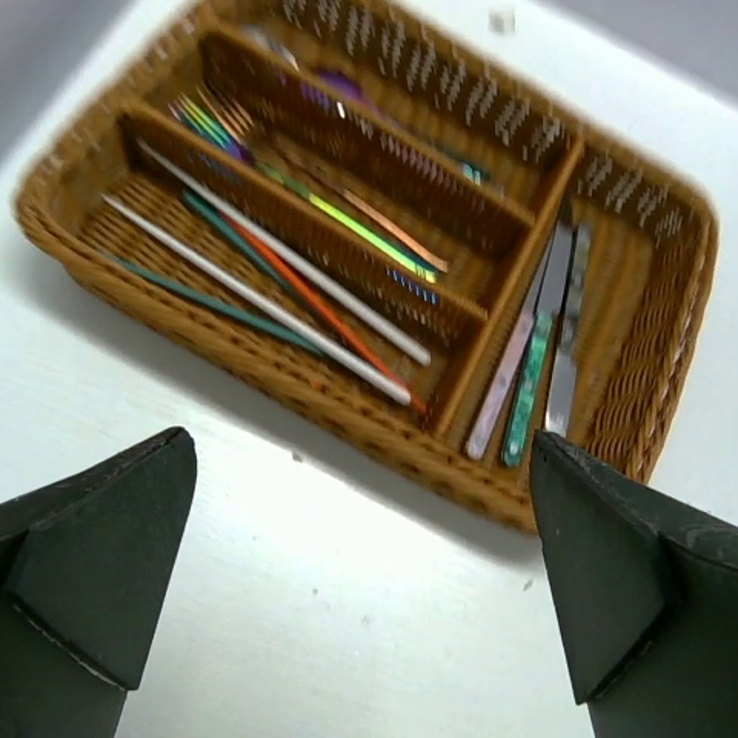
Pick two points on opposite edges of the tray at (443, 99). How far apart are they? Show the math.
Real size ≈ 39.9 cm
Opposite edges: (121, 77), (677, 402)
Size in the image = √((677 - 121)² + (402 - 77)²) = 644 px
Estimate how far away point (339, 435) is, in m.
0.376
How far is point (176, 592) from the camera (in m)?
0.337
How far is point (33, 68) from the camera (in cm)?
42.2
